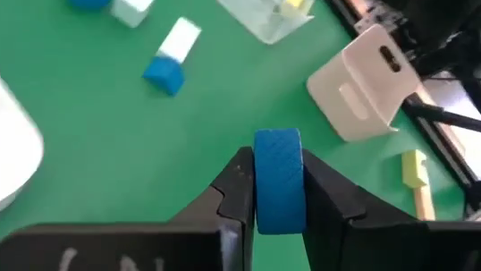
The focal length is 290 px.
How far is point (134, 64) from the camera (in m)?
0.310
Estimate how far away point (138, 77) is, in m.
0.307
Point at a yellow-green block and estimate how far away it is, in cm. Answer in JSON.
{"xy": [416, 176], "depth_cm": 48.8}
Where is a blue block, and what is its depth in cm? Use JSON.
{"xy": [278, 162], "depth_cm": 8.6}
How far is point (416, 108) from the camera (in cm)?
60.4
